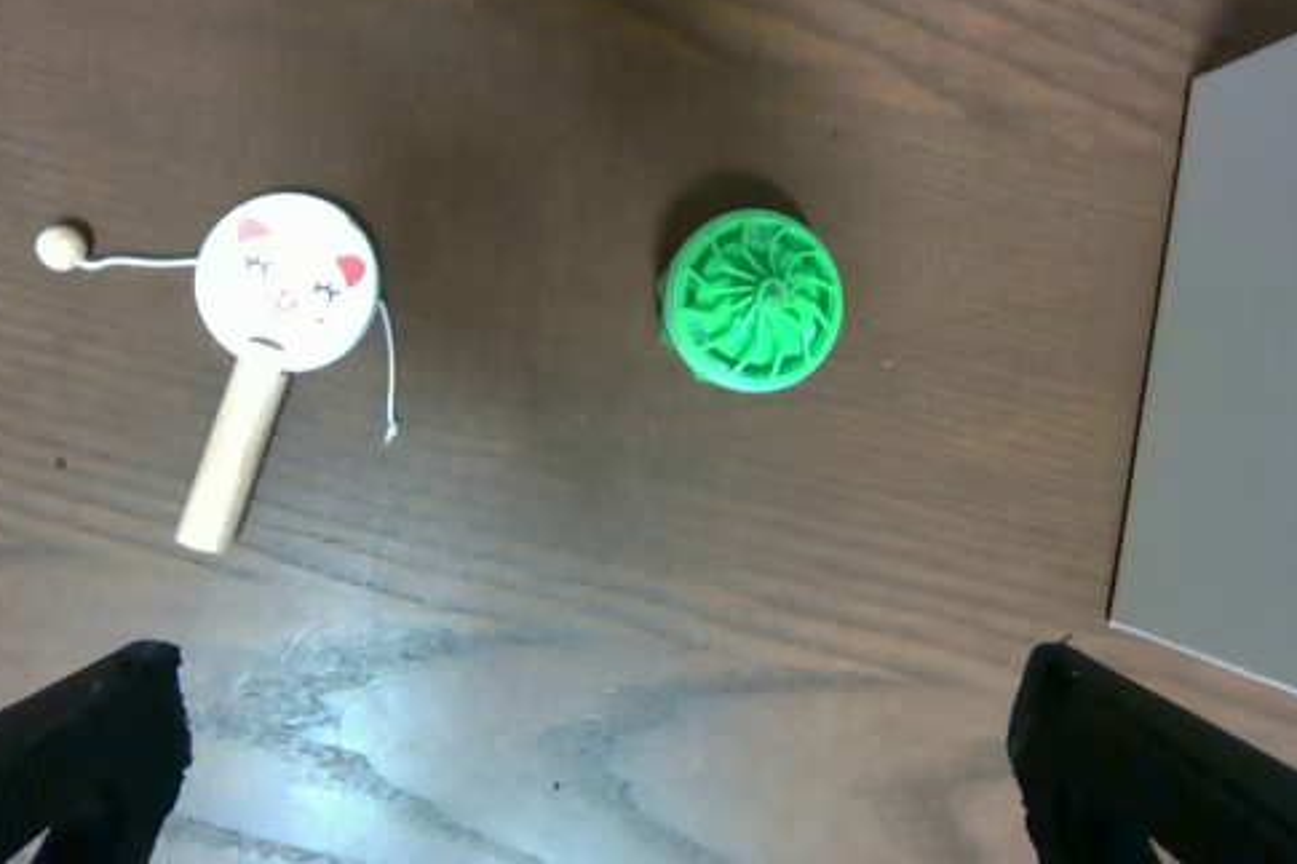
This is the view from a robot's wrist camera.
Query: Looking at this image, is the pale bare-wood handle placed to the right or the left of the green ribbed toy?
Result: left
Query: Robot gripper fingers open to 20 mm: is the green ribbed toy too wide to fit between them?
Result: yes
